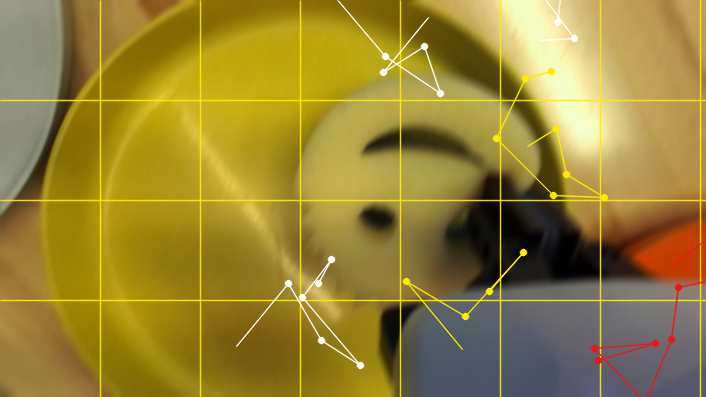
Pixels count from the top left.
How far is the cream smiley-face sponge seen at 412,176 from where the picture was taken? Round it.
15 cm.
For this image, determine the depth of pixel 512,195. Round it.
13 cm.
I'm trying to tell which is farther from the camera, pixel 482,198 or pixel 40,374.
Pixel 40,374.
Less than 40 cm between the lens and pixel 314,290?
Yes.
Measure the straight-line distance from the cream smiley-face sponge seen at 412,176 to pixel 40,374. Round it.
24 cm.
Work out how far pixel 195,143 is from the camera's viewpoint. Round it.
19 cm.
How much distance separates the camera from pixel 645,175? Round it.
21 cm.
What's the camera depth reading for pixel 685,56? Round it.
20 cm.
